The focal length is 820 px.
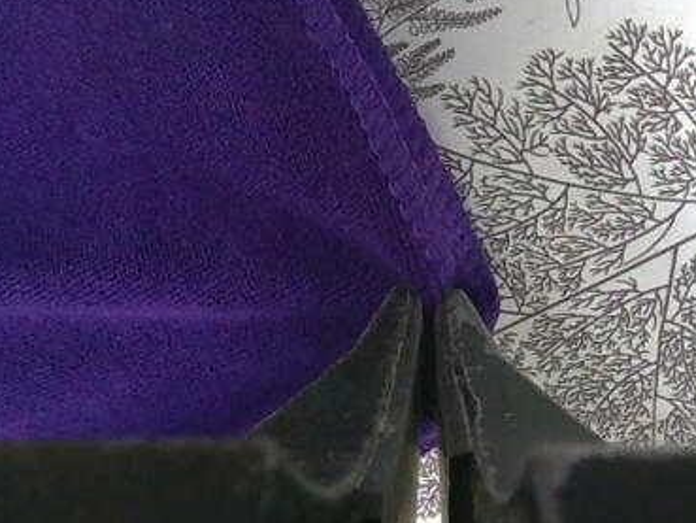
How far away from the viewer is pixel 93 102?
0.178 metres

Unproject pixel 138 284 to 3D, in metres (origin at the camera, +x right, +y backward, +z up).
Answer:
(-0.046, -0.189, -0.005)

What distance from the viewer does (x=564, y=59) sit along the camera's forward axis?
0.152 m

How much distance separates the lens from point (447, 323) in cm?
12.4

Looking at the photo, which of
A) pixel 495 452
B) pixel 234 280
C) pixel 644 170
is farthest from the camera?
pixel 234 280

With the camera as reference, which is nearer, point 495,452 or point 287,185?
point 495,452

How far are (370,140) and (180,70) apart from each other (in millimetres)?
43

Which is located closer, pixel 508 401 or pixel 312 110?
pixel 508 401

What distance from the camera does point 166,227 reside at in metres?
0.183

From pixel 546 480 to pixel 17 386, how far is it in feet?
0.637

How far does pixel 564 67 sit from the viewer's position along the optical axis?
6.00 inches

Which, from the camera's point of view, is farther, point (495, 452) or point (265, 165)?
point (265, 165)

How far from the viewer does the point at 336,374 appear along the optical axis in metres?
0.103

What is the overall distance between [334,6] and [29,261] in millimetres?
94

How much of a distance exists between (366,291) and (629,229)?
0.185ft

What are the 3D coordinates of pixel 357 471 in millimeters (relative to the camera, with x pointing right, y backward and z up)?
(1, -71, -18)

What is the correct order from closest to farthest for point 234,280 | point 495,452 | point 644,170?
point 495,452 < point 644,170 < point 234,280

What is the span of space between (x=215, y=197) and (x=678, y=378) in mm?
108

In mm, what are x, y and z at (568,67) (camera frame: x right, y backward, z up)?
(43, -152, 37)

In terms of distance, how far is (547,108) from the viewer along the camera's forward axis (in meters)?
0.157

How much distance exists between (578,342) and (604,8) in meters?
0.073

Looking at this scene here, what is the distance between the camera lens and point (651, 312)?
6.71 inches

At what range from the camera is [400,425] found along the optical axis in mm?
90
